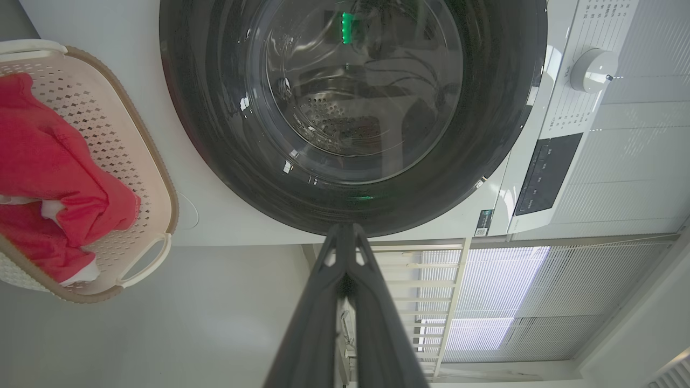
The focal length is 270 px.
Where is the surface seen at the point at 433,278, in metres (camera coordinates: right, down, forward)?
(0.605, 0.617, 1.801)

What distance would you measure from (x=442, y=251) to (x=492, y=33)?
1.574 meters

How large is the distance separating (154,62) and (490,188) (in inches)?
21.37

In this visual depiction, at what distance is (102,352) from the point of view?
0.414m

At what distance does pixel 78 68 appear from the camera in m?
0.315

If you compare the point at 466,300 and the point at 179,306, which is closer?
the point at 179,306

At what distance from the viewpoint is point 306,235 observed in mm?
528

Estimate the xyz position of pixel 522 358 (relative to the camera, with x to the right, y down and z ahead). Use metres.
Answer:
(1.683, 1.618, 2.428)

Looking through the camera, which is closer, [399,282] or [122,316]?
[122,316]

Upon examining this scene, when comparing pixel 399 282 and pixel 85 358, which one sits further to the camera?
pixel 399 282

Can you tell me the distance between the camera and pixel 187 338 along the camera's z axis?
0.623 meters

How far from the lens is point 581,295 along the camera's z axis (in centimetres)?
187.0

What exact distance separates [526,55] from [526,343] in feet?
9.453

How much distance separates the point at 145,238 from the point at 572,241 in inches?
82.94

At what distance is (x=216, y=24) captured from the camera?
12.09 inches

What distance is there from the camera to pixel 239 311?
883 millimetres

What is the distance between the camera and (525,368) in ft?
7.866

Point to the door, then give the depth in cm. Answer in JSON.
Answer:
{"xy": [350, 108], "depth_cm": 41.6}
